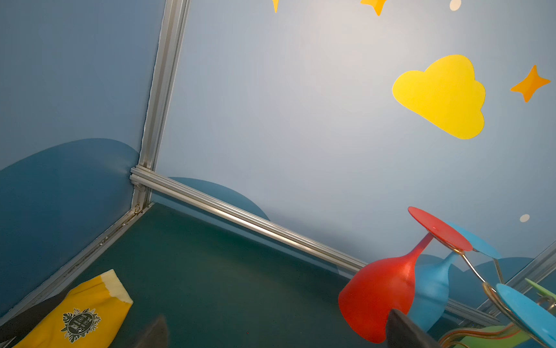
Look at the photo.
Checking: how far is point (485, 212) from my camera right now? (Unit: cm) A rough figure will do. Answer in a sentence.
In camera coordinates, point (485, 212) has a depth of 62 cm.
How far into the scene is the yellow glove near (69, 325), counting from the camera? (Unit: cm) A rough figure will do. Answer in a sentence.
Along the camera's viewing axis, the yellow glove near (69, 325) is 26 cm out.
Estimate the camera's range to point (21, 46). (Unit: cm) A rough figure will do. Answer in a sentence.
The depth of point (21, 46) is 25 cm.
What's the z-distance of point (47, 250) from the camera? (Unit: cm) A rough figure will do. Answer in a sentence.
From where the picture was taken, point (47, 250) is about 33 cm away.
Please compute the straight-line distance between point (472, 22) and point (485, 212). (Unit: cm) A rough figure will do. Answer in a sentence.
A string stretched from point (472, 22) to point (485, 212) would measure 45 cm.
